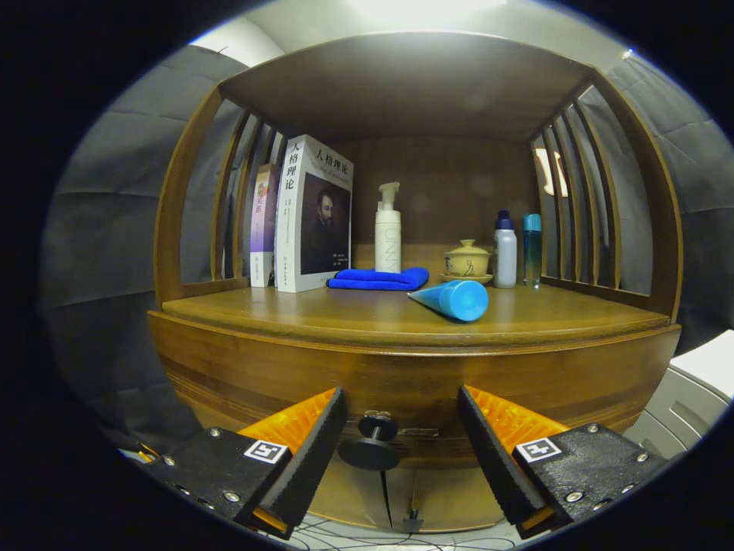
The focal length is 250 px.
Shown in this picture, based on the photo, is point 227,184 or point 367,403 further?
point 227,184

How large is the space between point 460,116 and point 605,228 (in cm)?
35.0

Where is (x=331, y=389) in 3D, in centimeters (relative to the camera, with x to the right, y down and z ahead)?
(-2.5, 8.3, 14.6)

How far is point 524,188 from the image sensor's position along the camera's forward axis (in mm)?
434

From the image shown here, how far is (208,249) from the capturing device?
0.804 metres

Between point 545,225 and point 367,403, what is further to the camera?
point 545,225

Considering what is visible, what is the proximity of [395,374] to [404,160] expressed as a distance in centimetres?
50.9

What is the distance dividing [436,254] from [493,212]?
0.530 feet

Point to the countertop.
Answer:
(333, 310)

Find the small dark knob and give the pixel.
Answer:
(373, 442)

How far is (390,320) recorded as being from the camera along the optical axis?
0.191 m

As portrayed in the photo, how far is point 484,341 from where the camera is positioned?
0.143m

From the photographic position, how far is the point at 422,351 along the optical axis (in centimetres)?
14.1

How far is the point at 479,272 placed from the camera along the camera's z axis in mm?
361

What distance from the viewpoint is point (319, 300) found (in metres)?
0.280

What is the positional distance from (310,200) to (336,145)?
0.939 feet

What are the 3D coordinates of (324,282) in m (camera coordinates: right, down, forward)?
(-0.069, 0.012, 0.400)

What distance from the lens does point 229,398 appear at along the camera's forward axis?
16.7cm

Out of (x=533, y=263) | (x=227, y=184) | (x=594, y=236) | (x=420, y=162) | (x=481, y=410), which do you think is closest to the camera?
(x=481, y=410)

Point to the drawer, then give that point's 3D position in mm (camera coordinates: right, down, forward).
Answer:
(410,383), at (25, 75, 137)
